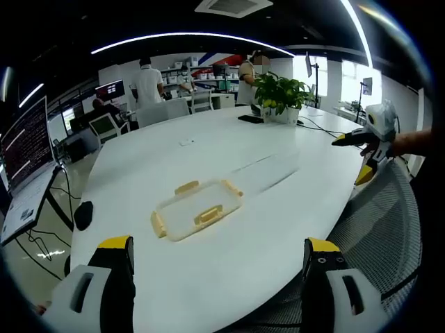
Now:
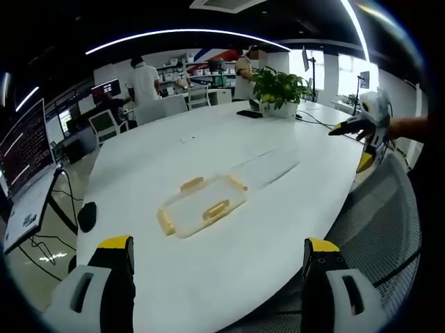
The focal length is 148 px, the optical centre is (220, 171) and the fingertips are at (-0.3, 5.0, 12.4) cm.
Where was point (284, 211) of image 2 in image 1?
[280, 218]
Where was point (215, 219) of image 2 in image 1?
[208, 224]
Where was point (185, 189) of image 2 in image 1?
[180, 192]
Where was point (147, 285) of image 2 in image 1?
[145, 285]
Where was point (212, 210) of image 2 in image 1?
[204, 215]
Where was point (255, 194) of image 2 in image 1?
[251, 200]
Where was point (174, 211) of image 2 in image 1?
[167, 213]
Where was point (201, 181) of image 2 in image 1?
[196, 185]
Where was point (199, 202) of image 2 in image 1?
[193, 206]
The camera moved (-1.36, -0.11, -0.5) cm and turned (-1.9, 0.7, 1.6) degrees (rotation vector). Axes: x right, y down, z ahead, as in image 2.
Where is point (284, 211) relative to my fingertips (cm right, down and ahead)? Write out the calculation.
Match in image 1: (280, 218)
Lens distortion: small
With the camera's turn undone = (280, 218) rotated by (1.9, -0.7, -1.6) degrees = (279, 211)
Shift in x = 279 - 284 = -5 px, too small to triangulate
Depth by eye ≈ 27.7 cm
Right of the camera ≈ 13.1 cm
Down from the camera ≈ 8.4 cm
From the fingertips = (right, down, depth) - fingertips = (13.1, 8.4, 27.7) - (-0.3, 5.0, 12.4) = (13.4, 3.4, 15.3) cm
Would the fingertips close on that exact spot? no
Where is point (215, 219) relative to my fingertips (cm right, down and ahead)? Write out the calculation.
Match in image 1: (208, 224)
Lens distortion: small
With the camera's turn undone = (208, 224) rotated by (1.9, -0.7, -1.6) degrees = (208, 219)
Shift in x = 208 - 215 = -7 px, too small to triangulate
Depth by eye ≈ 27.2 cm
Right of the camera ≈ -0.9 cm
Down from the camera ≈ 9.2 cm
From the fingertips = (right, down, depth) - fingertips = (-0.9, 9.2, 27.2) - (-0.3, 5.0, 12.4) = (-0.6, 4.2, 14.8) cm
Would the fingertips close on that exact spot? no
